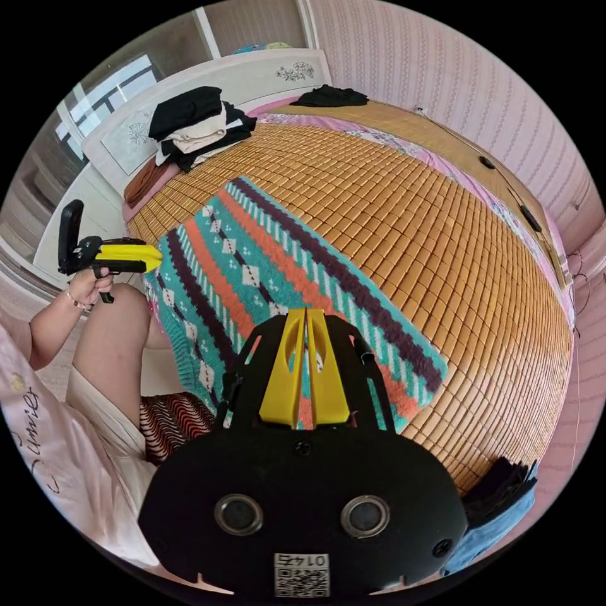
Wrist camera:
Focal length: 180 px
What's the distance between the surface at column 409, row 166 and the surface at column 179, row 298? [m] No need to be exact. Format: JSON
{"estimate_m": 0.75}

Report the depth value at the surface at column 410, row 295. [m] No need to be exact. Format: JSON
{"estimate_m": 0.28}

Along the viewing direction, how far away is the surface at column 284, row 267? [m] No need to be exact. Format: JSON
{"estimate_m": 0.30}

For this image, determine the depth of the surface at column 409, row 166. [m] No need to be exact. Format: JSON
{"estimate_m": 0.40}

Work out how far the surface at column 179, row 298 is from the camera's viewpoint. [m] No need to be exact. Format: JSON
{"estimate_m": 0.31}

How far does the camera sit from the surface at column 223, row 228? [m] No need to be exact. Format: JSON
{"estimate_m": 0.35}

Quick check: how far is the surface at column 284, row 267 from the surface at column 194, row 322? [m] No need to be exact. Format: JSON
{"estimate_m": 0.19}

